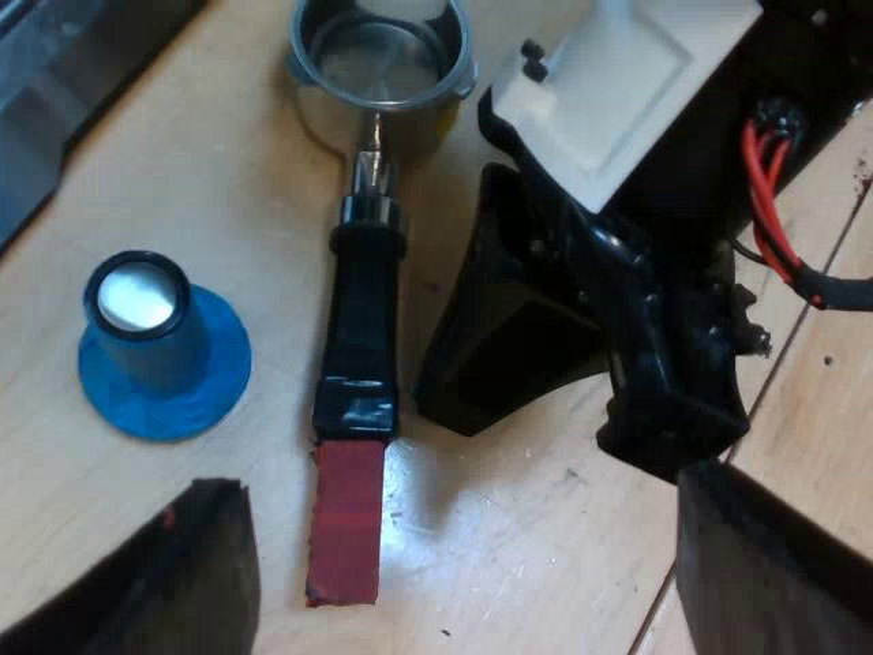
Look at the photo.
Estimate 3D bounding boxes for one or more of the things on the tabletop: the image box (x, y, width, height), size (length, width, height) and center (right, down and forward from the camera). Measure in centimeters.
blue coffee tamper: [78, 251, 173, 191]; [4.8, 4.0, 7.0]; [-7.7, 0.7, 23.6] cm

